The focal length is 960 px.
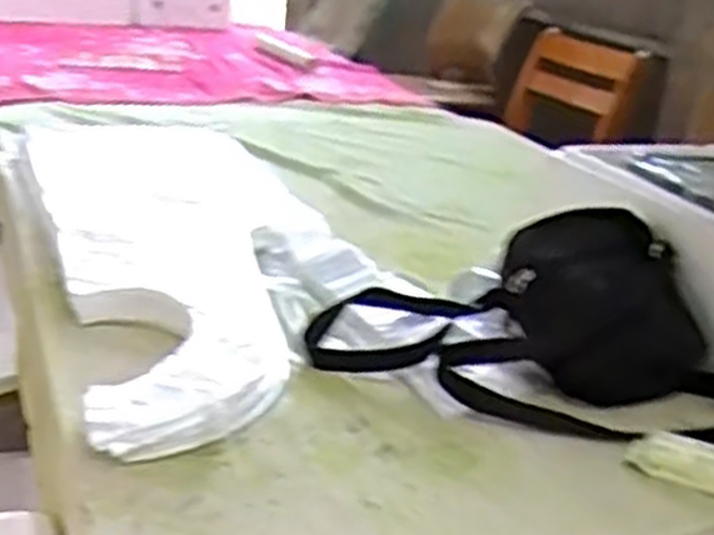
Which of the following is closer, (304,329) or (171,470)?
(171,470)

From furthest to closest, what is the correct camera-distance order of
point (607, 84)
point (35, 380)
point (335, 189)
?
point (607, 84), point (335, 189), point (35, 380)

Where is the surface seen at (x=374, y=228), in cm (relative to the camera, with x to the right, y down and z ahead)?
(2.3, -5.2, 126.6)

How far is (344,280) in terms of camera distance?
1.037 metres

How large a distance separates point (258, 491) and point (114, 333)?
1.025 feet

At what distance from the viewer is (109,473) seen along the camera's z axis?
730 millimetres

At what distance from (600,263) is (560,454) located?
0.716ft

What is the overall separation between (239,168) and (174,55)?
3.284ft

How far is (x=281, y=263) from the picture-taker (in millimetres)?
1099

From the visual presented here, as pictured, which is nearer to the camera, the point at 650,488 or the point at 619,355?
the point at 650,488

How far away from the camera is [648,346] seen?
2.927ft

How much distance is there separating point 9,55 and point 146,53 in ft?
0.999

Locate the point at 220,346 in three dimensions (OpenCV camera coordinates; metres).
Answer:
(-0.120, 0.070, 0.843)

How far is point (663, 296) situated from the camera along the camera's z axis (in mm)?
886

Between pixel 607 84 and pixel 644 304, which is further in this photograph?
pixel 607 84

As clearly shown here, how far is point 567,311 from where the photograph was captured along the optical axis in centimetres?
90.5

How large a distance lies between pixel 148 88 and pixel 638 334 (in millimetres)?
1470

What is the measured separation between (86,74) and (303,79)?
47.5 centimetres

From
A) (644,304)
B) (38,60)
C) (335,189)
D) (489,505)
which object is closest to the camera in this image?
(489,505)

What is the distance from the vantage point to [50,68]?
6.589 feet

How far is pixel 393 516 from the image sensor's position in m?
0.685

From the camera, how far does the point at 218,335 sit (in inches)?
33.55

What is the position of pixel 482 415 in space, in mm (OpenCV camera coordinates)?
(105, 124, 809)
